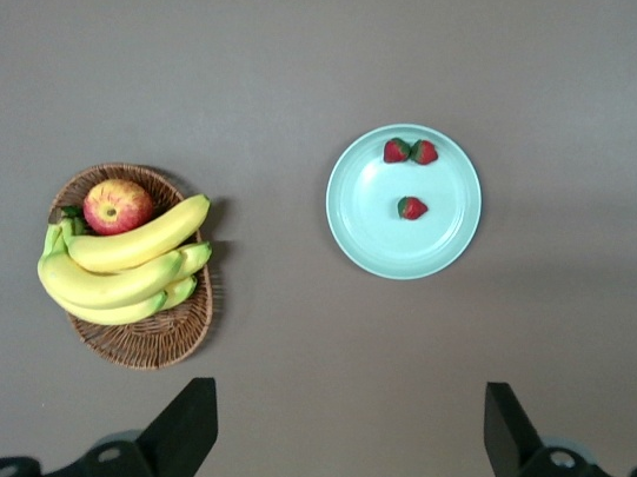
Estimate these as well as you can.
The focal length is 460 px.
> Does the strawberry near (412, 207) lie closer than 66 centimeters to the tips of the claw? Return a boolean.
True
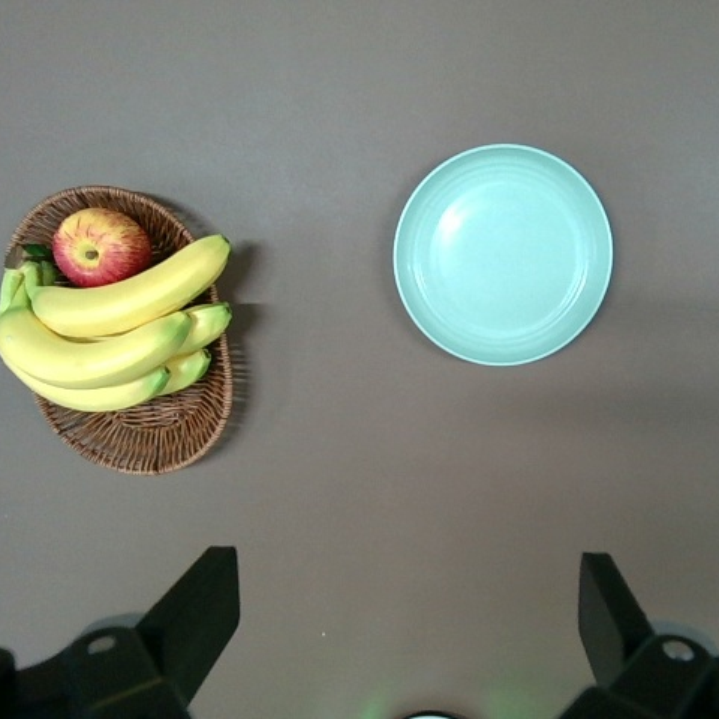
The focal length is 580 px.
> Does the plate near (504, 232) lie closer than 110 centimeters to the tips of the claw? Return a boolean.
True
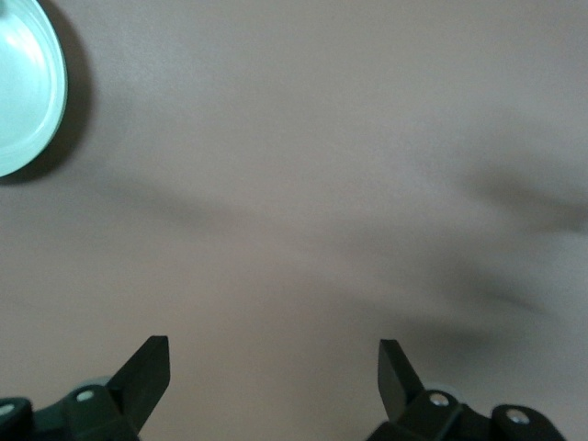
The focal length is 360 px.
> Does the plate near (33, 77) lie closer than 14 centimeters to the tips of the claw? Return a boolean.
False
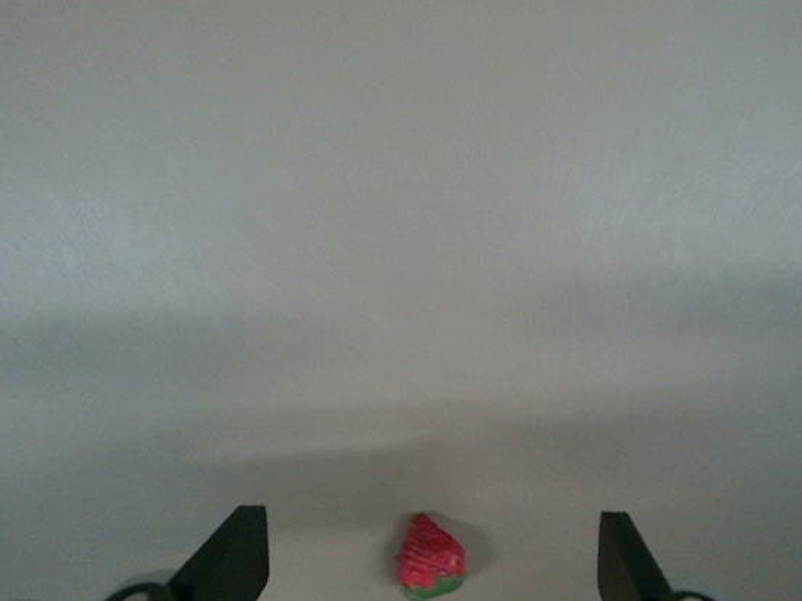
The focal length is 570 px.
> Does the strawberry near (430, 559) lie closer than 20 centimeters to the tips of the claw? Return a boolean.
True
